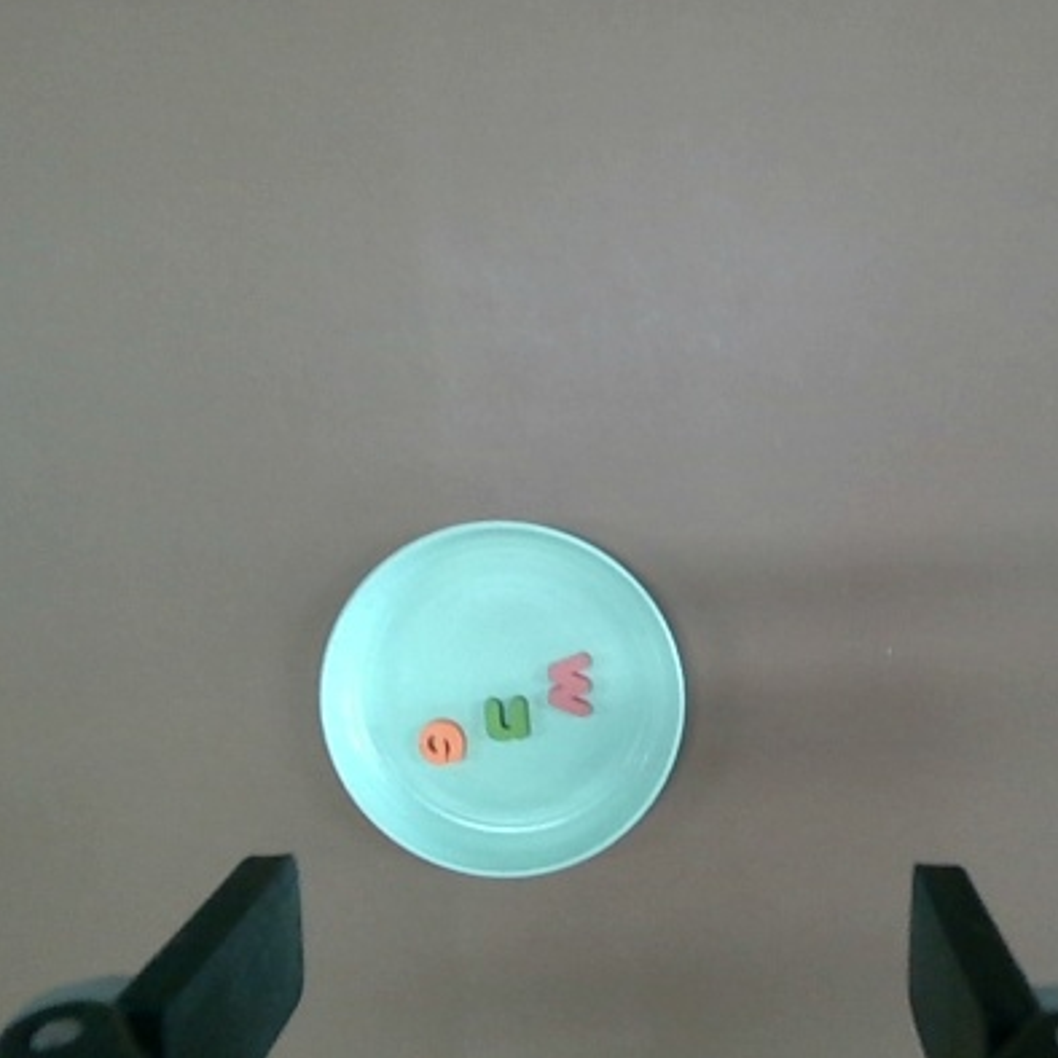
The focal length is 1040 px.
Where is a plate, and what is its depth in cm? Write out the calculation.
Location: (500, 683)
Edge pixels: (320, 699), (683, 699)
Span in pixels = 683 - 320 = 363 px
Actual span: about 19.8 cm
Distance from the camera = focal length * actual span / span in pixels = 1040 * 19.8 / 363 = 56.7 cm
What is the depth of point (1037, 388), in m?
0.573
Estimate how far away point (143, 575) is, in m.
0.586
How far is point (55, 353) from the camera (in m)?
0.574
